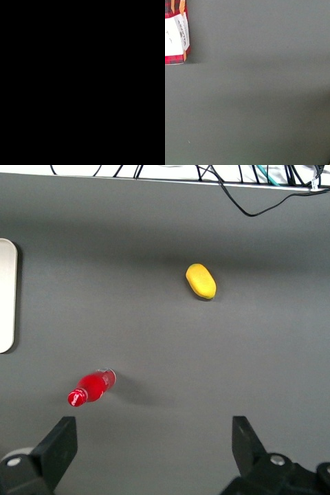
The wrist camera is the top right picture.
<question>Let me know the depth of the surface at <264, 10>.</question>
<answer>approximately 58.3 cm</answer>
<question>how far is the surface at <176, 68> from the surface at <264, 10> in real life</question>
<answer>approximately 23.8 cm</answer>
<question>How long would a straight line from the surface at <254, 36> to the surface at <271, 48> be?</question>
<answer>approximately 4.9 cm</answer>
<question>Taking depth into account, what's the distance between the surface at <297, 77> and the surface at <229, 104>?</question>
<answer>approximately 17.4 cm</answer>
